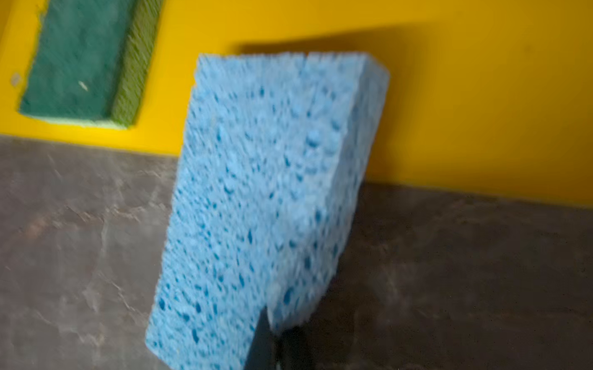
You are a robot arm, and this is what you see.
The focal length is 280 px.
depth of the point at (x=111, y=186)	155 millimetres
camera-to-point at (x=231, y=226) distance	100 millimetres
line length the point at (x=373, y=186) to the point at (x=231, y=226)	57 millimetres
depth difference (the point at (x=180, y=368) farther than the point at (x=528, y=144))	21 millimetres
